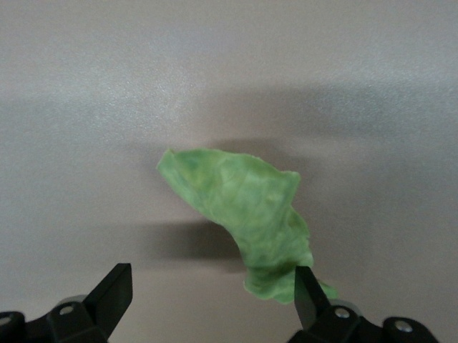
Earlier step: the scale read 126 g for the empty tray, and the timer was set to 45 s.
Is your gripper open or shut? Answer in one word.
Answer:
Open
need to line up on the leaf at (247, 214), how much each way
In mm, please.
Answer:
right: 18, up: 47
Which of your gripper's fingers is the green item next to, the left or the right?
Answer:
The green item is next to the right finger.
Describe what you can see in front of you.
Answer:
A pale green, leaf-like piece with uneven edges is in front of a plain, slightly shiny grey surface. Two black gripper fingers reach in from the bottom corners, and soft shadows fall across the surface.
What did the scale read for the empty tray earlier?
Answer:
126 g
